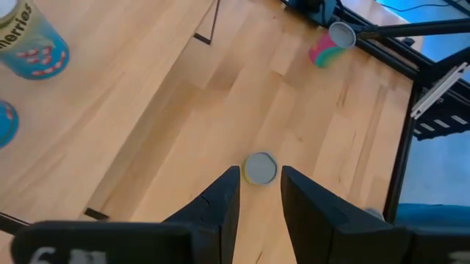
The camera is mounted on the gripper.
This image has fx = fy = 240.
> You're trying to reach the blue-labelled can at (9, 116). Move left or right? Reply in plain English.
My answer: left.
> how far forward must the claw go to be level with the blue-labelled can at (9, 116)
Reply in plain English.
15.4 cm ahead.
